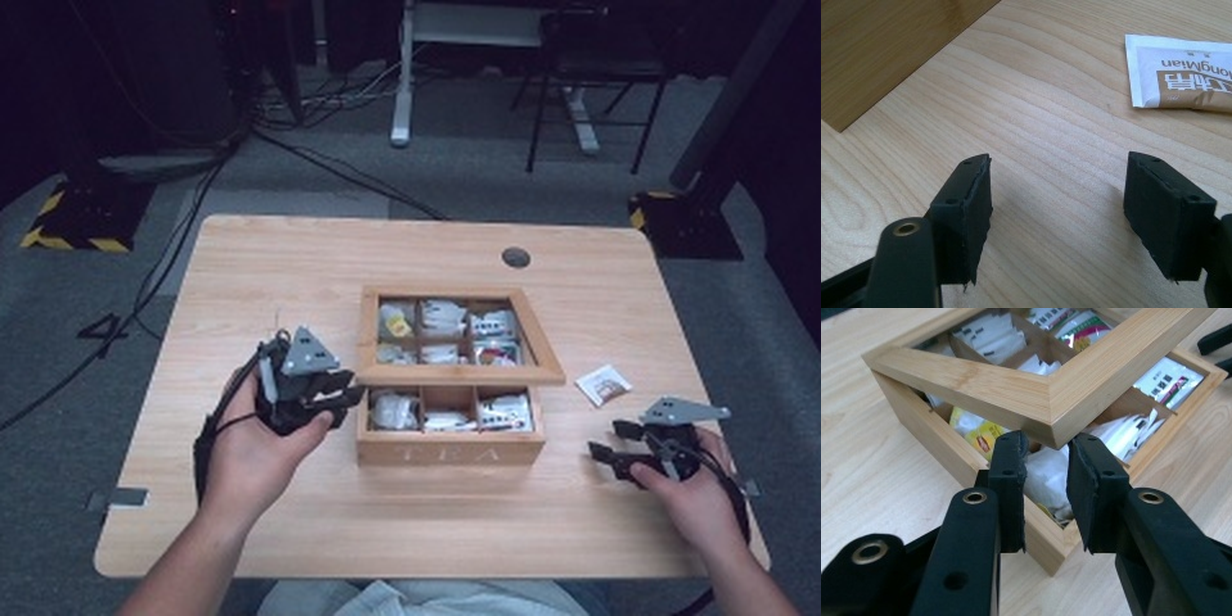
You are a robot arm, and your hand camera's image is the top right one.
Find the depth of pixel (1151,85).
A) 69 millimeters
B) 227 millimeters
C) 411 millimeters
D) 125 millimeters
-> D) 125 millimeters
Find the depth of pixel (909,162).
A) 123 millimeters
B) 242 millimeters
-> A) 123 millimeters
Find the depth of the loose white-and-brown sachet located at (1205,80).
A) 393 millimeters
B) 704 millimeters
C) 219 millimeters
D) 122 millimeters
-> D) 122 millimeters
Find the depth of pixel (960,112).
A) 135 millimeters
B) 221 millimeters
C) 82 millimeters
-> A) 135 millimeters
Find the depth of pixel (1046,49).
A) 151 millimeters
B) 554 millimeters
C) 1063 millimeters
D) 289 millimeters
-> A) 151 millimeters
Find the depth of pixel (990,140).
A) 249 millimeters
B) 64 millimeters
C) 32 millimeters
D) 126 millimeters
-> D) 126 millimeters
